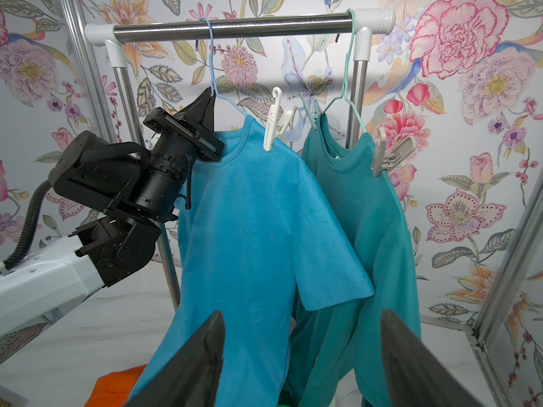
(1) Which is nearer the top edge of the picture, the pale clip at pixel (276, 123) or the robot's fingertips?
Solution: the pale clip at pixel (276, 123)
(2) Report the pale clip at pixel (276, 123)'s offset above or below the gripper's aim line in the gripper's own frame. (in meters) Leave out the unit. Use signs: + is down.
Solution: -0.030
